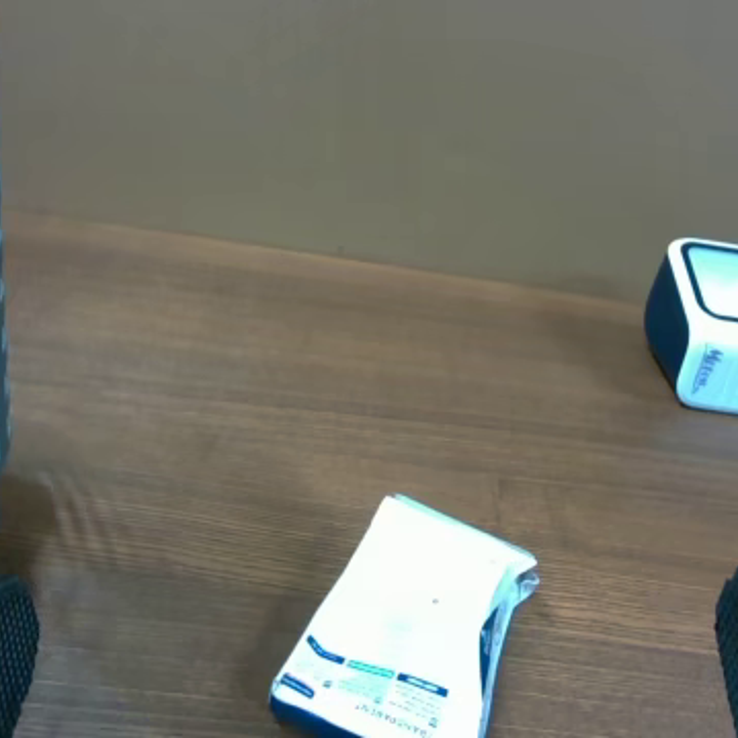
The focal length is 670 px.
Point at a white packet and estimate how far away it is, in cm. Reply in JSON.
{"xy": [390, 669], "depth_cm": 25.0}
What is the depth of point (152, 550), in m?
0.312
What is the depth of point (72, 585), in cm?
29.0
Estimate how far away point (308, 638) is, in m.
0.258
